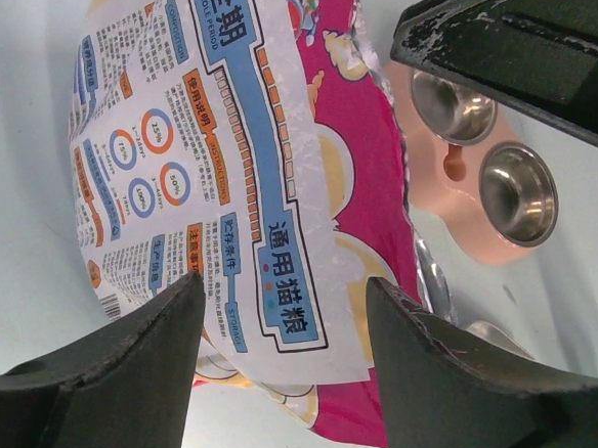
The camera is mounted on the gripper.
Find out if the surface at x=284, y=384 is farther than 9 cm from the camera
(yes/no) Yes.
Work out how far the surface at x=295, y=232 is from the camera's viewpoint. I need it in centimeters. 18.5 cm from the camera.
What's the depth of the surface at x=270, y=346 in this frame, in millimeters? 191 mm or so.
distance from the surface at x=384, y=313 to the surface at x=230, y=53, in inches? About 5.5 in.
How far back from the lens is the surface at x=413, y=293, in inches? I'd estimate 6.3 in.
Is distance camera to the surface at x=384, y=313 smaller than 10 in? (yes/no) Yes.
